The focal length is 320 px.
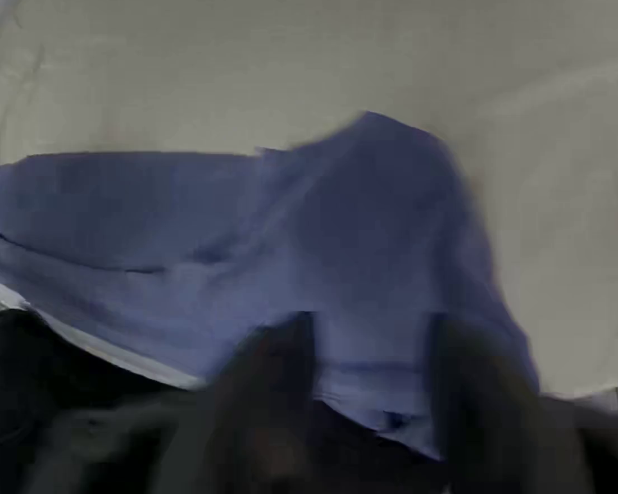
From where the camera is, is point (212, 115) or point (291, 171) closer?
point (291, 171)

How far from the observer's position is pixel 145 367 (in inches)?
9.43

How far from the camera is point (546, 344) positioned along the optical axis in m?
0.176

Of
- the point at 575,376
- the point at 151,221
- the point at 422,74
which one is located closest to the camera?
the point at 575,376

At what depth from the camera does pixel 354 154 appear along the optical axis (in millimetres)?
218

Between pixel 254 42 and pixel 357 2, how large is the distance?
0.359 feet

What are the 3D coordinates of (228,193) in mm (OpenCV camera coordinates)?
(-61, -38, 235)

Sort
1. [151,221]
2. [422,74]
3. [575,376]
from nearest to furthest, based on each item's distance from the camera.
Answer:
[575,376] < [422,74] < [151,221]

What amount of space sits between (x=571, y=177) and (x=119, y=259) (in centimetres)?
37.6

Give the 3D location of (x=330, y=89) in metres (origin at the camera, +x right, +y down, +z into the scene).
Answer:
(0.014, -0.126, 0.235)

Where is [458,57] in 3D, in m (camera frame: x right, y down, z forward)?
(0.124, -0.160, 0.216)

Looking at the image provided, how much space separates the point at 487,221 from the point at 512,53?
165mm

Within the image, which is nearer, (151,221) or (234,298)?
(234,298)

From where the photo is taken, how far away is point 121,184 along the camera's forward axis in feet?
0.858

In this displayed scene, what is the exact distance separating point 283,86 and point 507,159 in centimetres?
19.1

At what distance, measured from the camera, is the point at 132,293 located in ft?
0.788

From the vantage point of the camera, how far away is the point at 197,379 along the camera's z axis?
22.8cm

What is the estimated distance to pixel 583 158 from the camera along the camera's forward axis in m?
0.183

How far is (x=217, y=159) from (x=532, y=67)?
286 millimetres

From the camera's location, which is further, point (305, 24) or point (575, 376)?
point (305, 24)

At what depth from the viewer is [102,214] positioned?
0.261 meters

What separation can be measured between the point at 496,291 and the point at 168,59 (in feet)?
1.193

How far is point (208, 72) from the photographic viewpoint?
0.262m
